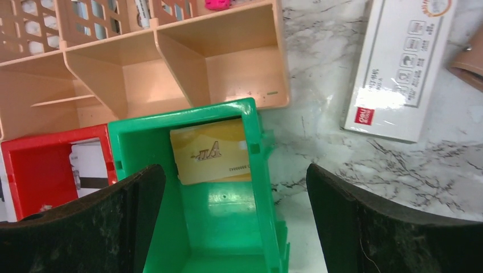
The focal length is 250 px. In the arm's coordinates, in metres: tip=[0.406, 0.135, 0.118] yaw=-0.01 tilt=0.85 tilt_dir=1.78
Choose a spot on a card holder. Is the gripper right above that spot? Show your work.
Card holder: at (471, 60)
Spot straight below the gripper: (243, 163)
Gap right in the image ≈ 0.162 m
Gap up in the image ≈ 0.074 m
Image right, in the arm's axes = (cos(yaw), sin(yaw)) = (cos(-0.01), sin(-0.01)) = (1.000, -0.010)
Image up, in the arm's axes = (-sin(yaw), cos(yaw)) = (0.010, 1.000)
Move = gap right × image right + gap up × image up = 0.162 × (1.000, -0.010) + 0.074 × (0.010, 1.000) = (0.163, 0.072) m
Target = tip + move = (0.406, 0.135) + (0.163, 0.072) = (0.569, 0.207) m
Length of the move = √(0.163² + 0.072²) = 0.178 m
Lined up (within 0.02 m)? 0.178 ≥ 0.02, so no
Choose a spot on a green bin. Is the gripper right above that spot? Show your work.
Green bin: at (259, 187)
Spot straight below the gripper: (243, 163)
Gap right in the image ≈ 0.011 m
Gap up in the image ≈ -0.017 m
Image right, in the arm's axes = (cos(yaw), sin(yaw)) = (cos(-0.01), sin(-0.01)) = (1.000, -0.010)
Image up, in the arm's axes = (-sin(yaw), cos(yaw)) = (0.010, 1.000)
Move = gap right × image right + gap up × image up = 0.011 × (1.000, -0.010) + (-0.017) × (0.010, 1.000) = (0.011, -0.017) m
Target = tip + move = (0.406, 0.135) + (0.011, -0.017) = (0.417, 0.118) m
Length of the move = √(0.011² + (-0.017)²) = 0.02025 m
Lined up (within 0.02 m)? 0.02025 ≥ 0.02, so no
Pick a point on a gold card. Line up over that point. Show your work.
Gold card: at (208, 150)
Spot straight below the gripper: (243, 163)
Gap right in the image ≈ -0.054 m
Gap up in the image ≈ 0.001 m
Image right, in the arm's axes = (cos(yaw), sin(yaw)) = (cos(-0.01), sin(-0.01)) = (1.000, -0.010)
Image up, in the arm's axes = (-sin(yaw), cos(yaw)) = (0.010, 1.000)
Move = gap right × image right + gap up × image up = -0.054 × (1.000, -0.010) + 0.001 × (0.010, 1.000) = (-0.054, 0.002) m
Target = tip + move = (0.406, 0.135) + (-0.054, 0.002) = (0.352, 0.137) m
Length of the move = √((-0.054)² + 0.002²) = 0.054 m
Lined up already (within 0.02 m)? 0.054 ≥ 0.02, so no
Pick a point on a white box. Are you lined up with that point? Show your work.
White box: at (398, 69)
Spot straight below the gripper: (243, 163)
Gap right in the image ≈ 0.109 m
Gap up in the image ≈ 0.067 m
Image right, in the arm's axes = (cos(yaw), sin(yaw)) = (cos(-0.01), sin(-0.01)) = (1.000, -0.010)
Image up, in the arm's axes = (-sin(yaw), cos(yaw)) = (0.010, 1.000)
Move = gap right × image right + gap up × image up = 0.109 × (1.000, -0.010) + 0.067 × (0.010, 1.000) = (0.110, 0.066) m
Target = tip + move = (0.406, 0.135) + (0.110, 0.066) = (0.516, 0.201) m
Length of the move = √(0.110² + 0.066²) = 0.128 m
Lined up (within 0.02 m)? 0.128 ≥ 0.02, so no
